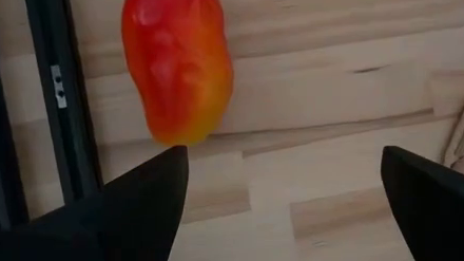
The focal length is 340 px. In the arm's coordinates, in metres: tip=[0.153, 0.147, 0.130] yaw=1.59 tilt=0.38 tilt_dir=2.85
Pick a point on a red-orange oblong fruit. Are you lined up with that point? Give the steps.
Red-orange oblong fruit: at (177, 48)
Spot straight below the gripper: (250, 131)
Gap right in the picture ~ -0.045 m
Gap up in the picture ~ 0.052 m
Picture right, in the arm's axes = (cos(yaw), sin(yaw)) = (cos(1.59), sin(1.59)) = (-0.019, 1.000)
Picture up, in the arm's axes = (-sin(yaw), cos(yaw)) = (-1.000, -0.019)
Move = gap right * picture right + gap up * picture up = -0.045 * (-0.019, 1.000) + 0.052 * (-1.000, -0.019) = (-0.051, -0.046) m
Goal = tip + move = (0.153, 0.147) + (-0.051, -0.046) = (0.102, 0.101) m
Length of the move = sqrt((-0.051)**2 + (-0.046)**2) = 0.069 m
Lined up (within 0.02 m)? 0.069 >= 0.02, so no
